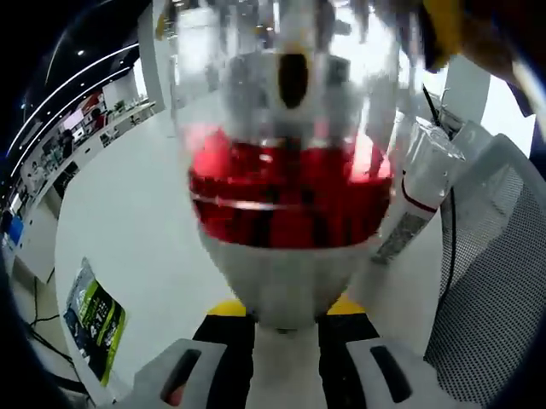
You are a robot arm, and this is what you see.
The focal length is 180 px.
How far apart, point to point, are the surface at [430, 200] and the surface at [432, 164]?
2.2 centimeters
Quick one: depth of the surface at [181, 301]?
12.8 centimeters
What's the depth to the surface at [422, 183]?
7.8 centimeters
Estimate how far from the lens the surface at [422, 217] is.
8.9 centimeters
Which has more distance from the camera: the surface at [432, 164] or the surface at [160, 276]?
The surface at [160, 276]
